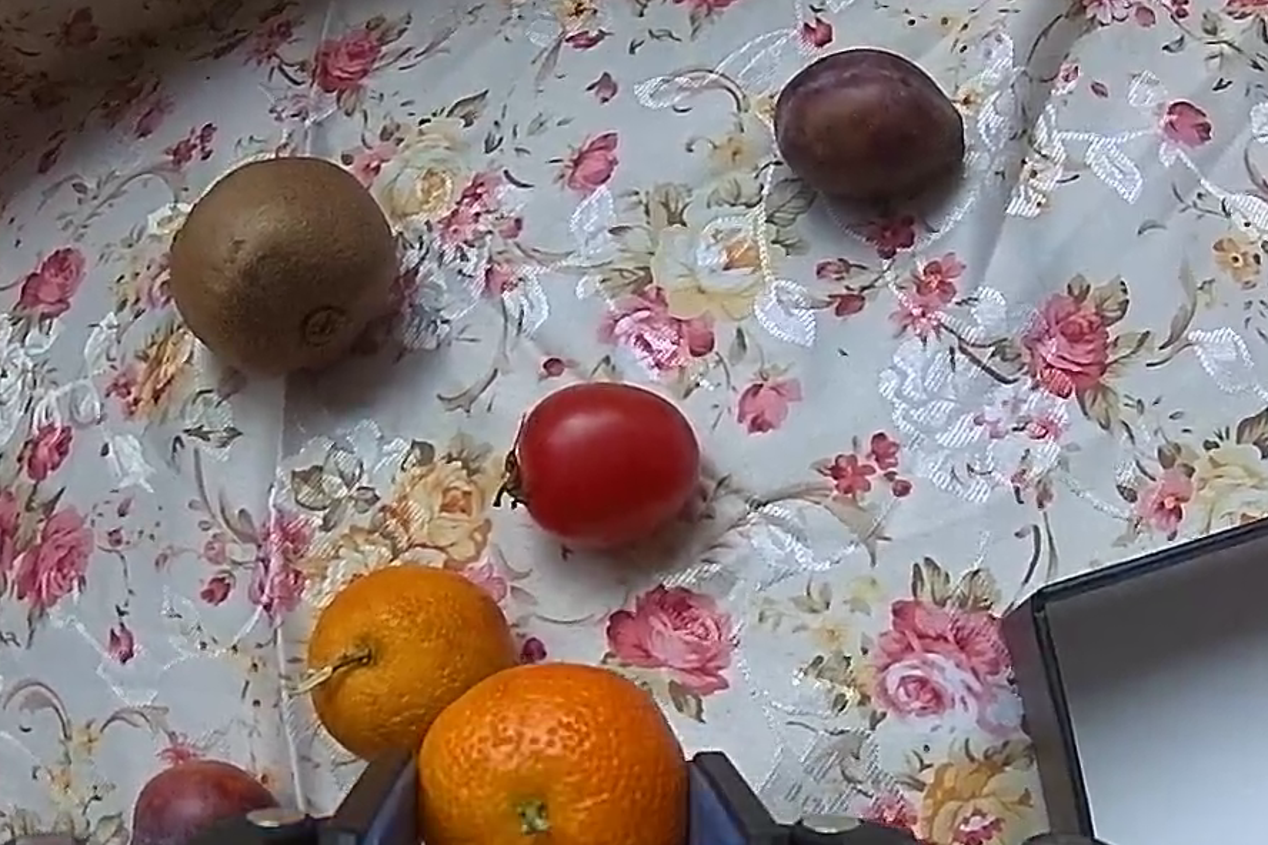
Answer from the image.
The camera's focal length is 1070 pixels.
is the tomato located at (604, 460) more than 70mm across
Reply YES or NO. NO.
If the orange located at (549, 775) stays put, does the tomato located at (604, 460) need a nudge closer to the camera or farther from the camera to meet it? Closer.
To place the tomato located at (604, 460) at the orange located at (549, 775), would a person move it down or up in the picture? Down.
